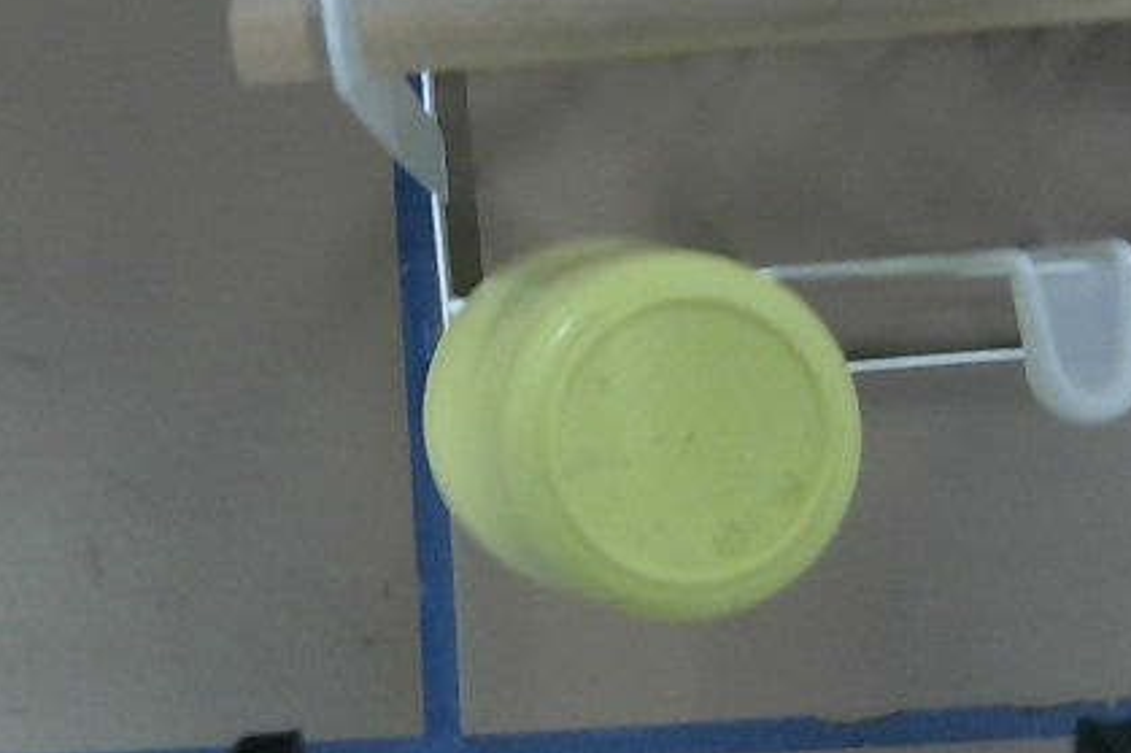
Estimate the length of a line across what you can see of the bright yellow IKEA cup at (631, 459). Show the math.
Actual size ≈ 5.5 cm
Opposite edges: (587, 594), (700, 254)
Size in the image = sqrt((700 - 587)^2 + (594 - 254)^2) = 358 px
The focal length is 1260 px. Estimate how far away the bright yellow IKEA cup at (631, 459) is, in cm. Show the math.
Distance from the camera = focal length * actual size / size in the image = 1260 * 5.5 / 358 = 19.4 cm
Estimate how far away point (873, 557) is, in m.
0.349
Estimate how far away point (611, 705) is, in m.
0.347
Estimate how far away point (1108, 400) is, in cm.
19.3
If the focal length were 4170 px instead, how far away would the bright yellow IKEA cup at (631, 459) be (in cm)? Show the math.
Distance from the camera = focal length * actual size / size in the image = 4170 * 5.5 / 358 = 64.1 cm
